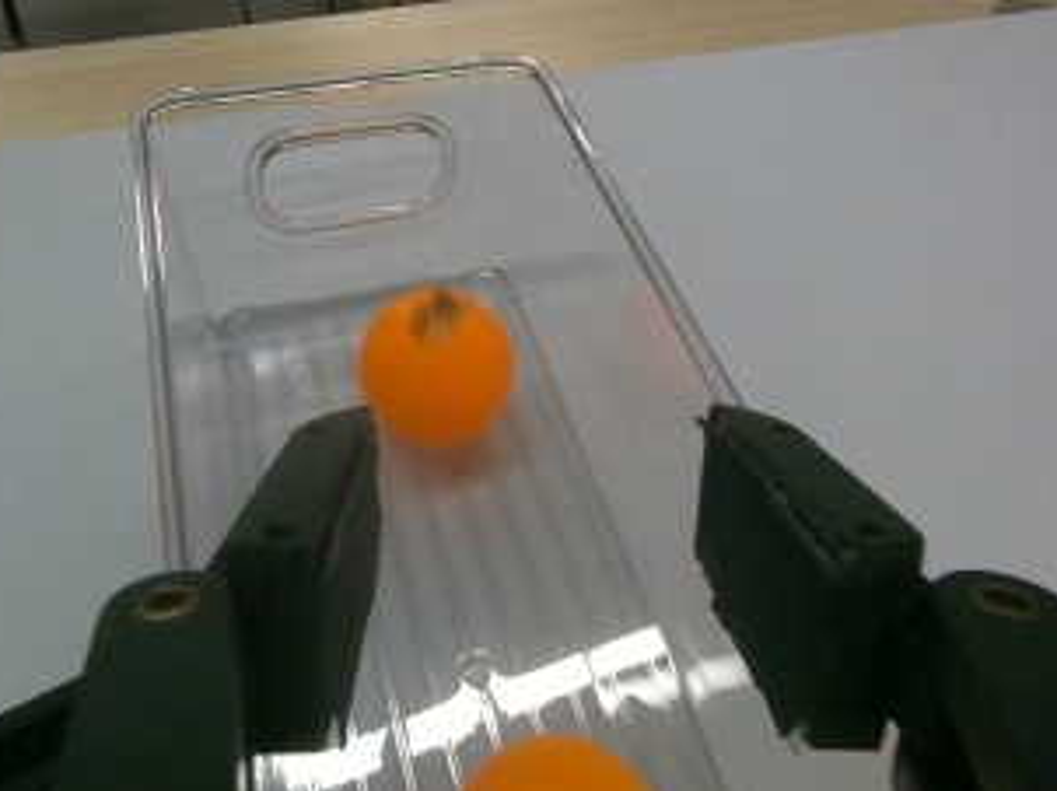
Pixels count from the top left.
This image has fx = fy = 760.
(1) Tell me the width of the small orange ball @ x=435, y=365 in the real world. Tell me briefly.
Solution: Maybe 3.9 cm.
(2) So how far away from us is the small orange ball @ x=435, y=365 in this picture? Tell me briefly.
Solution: Estimated at 18.4 cm.
